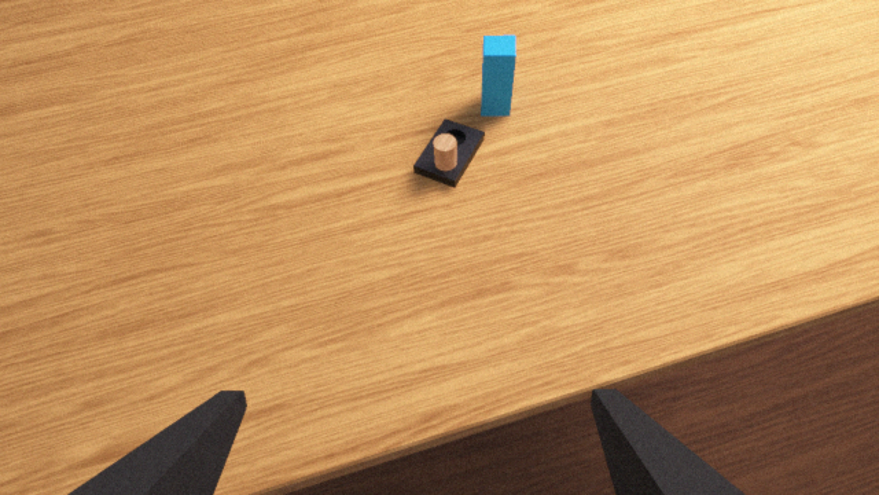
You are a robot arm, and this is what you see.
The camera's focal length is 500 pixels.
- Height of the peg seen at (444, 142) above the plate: 25 mm
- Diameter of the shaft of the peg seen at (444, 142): 19 mm
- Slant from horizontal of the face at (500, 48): 2°
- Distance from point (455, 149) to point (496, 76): 79 mm
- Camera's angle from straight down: 31°
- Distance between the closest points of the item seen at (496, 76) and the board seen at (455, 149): 25 mm
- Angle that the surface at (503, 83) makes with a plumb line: 0°
